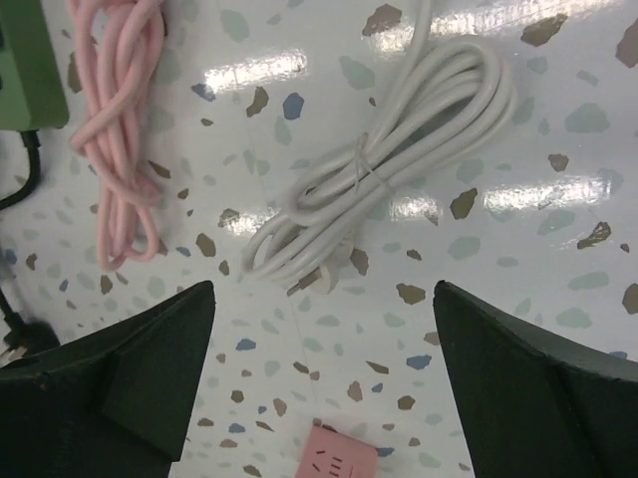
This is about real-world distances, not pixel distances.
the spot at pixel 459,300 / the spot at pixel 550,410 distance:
53 mm
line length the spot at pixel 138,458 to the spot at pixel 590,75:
238 mm
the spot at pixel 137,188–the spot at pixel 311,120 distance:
121 mm
